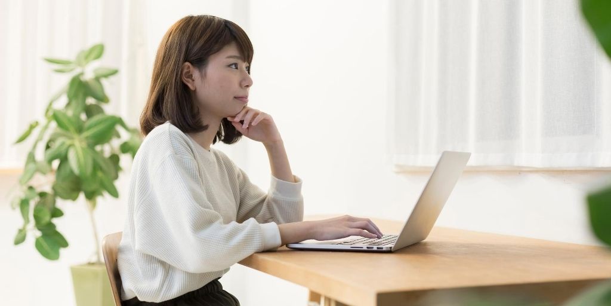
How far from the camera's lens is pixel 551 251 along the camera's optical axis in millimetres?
1166

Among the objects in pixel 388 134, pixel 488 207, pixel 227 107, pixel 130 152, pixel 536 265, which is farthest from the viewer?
pixel 130 152

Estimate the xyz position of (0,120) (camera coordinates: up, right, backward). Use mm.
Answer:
(159, -1494, -2881)

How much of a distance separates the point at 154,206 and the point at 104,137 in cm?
150

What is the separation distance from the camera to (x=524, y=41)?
4.95ft

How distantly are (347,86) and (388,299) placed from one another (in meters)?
1.84

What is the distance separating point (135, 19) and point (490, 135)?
2.15m

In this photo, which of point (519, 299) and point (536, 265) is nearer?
point (519, 299)

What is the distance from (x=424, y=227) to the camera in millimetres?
1213

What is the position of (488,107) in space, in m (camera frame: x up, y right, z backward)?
(0.13, 0.51, -1.62)

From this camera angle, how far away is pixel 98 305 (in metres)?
2.46

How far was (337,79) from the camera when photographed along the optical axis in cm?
254

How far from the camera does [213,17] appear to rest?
1403 millimetres

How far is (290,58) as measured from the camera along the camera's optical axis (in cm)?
299

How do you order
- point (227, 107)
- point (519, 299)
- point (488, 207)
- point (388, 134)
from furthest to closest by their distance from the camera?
point (388, 134)
point (488, 207)
point (227, 107)
point (519, 299)

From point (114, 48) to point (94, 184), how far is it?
86 cm

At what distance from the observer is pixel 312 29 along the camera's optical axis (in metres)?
2.78

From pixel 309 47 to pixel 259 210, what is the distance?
1444mm

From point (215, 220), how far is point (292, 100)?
191 centimetres

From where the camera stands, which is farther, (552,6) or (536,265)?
(552,6)

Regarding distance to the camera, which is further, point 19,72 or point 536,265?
point 19,72

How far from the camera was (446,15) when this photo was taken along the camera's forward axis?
1808 millimetres

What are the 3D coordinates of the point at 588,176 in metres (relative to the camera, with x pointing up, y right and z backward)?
(-0.05, 0.66, -1.37)
